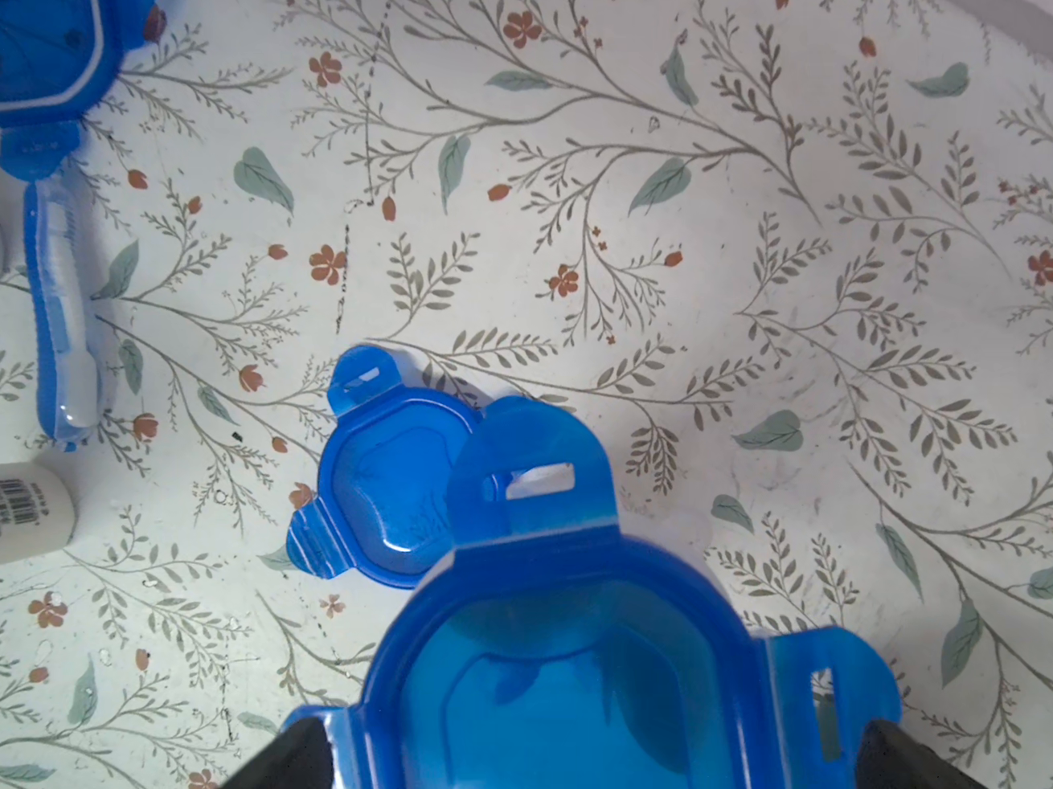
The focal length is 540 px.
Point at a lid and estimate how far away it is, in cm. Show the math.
Location: (373, 521)
Opposite edges: (360, 570), (412, 388)
Apparent size = sqrt((412 - 360)^2 + (570 - 388)^2) = 189 px
Physical size: about 8.2 cm
Distance from the camera = focal length * physical size / apparent size = 540 * 8.2 / 189 = 23.4 cm
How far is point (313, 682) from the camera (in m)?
0.257
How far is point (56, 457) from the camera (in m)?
0.251
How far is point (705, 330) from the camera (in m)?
0.252
